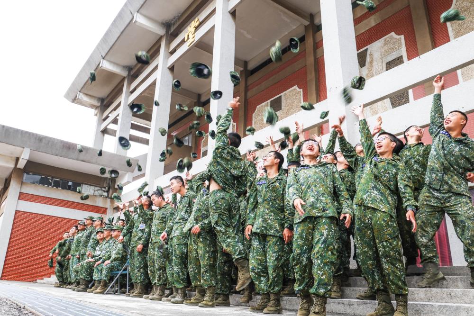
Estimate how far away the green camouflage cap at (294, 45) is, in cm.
565.6
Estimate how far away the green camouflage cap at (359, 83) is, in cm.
561.7
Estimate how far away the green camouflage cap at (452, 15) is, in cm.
429.7
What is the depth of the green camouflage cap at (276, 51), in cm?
556.2
